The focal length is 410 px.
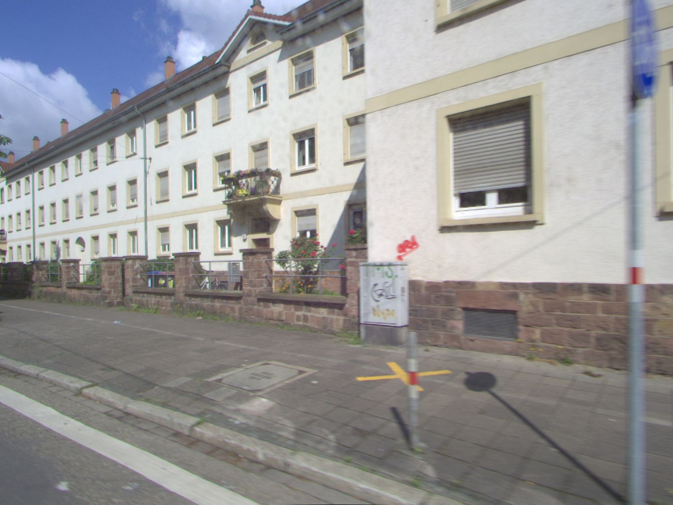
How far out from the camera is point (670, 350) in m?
4.63

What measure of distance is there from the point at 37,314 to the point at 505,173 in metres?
13.2

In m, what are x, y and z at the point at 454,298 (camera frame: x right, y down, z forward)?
(1.78, 0.66, 6.22)

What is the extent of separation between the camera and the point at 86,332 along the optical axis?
344 inches

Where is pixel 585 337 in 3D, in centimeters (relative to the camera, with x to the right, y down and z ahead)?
(312, 102, 515)

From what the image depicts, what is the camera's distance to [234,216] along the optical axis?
1828 cm

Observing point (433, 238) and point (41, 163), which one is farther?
point (41, 163)

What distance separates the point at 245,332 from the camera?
8325mm

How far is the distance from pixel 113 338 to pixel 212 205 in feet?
42.1

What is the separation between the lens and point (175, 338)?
25.6ft

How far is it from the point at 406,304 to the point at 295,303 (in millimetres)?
2684

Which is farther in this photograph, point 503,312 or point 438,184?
point 438,184

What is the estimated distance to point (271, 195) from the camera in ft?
54.4

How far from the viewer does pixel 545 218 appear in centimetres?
549

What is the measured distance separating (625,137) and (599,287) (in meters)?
1.76

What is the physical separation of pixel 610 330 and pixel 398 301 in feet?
9.12

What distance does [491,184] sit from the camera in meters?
6.11

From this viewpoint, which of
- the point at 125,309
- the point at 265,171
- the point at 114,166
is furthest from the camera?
the point at 114,166

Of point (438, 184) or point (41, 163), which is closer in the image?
point (438, 184)

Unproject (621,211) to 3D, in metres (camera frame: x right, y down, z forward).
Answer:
(3.46, -0.48, 5.02)

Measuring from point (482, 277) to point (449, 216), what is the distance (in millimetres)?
1023

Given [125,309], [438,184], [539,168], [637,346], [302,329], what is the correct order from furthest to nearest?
[125,309], [302,329], [438,184], [539,168], [637,346]

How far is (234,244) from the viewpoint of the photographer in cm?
1915
